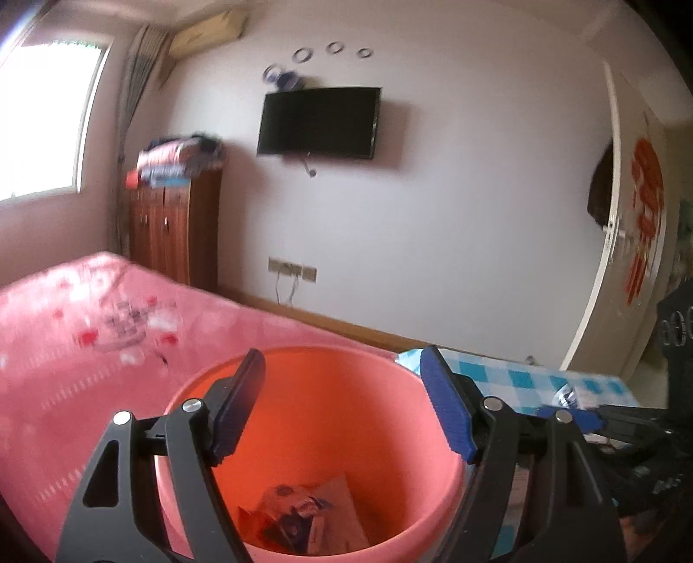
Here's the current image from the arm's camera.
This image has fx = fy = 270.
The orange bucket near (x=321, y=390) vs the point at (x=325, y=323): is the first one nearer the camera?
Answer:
yes
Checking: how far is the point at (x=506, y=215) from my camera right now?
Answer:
Depth: 4.0 feet.
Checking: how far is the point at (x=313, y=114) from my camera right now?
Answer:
Roughly 4.2 feet from the viewpoint.
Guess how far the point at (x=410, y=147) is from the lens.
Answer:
About 4.2 feet.
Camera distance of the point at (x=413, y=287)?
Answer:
Approximately 4.9 feet.
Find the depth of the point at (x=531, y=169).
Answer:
Estimated at 3.6 feet.
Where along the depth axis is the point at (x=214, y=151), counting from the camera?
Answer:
Depth: 4.7 feet.
